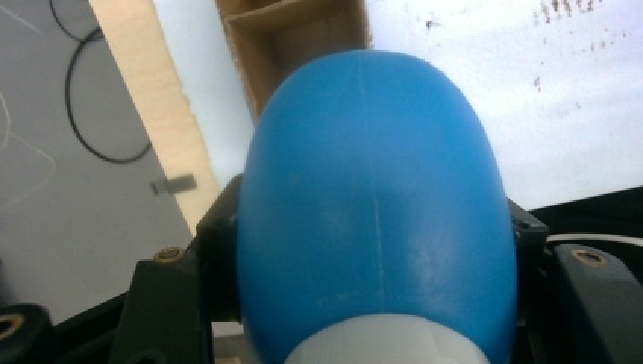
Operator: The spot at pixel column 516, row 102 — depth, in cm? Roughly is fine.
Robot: 39 cm from the camera.
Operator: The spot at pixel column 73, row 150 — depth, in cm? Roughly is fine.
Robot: 117 cm from the camera.
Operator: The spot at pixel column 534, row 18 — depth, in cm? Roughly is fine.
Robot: 36 cm from the camera.
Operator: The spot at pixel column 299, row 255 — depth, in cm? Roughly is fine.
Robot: 7 cm from the camera.
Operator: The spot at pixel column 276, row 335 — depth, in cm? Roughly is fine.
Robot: 6 cm from the camera.
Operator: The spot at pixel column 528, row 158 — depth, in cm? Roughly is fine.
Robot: 41 cm from the camera.
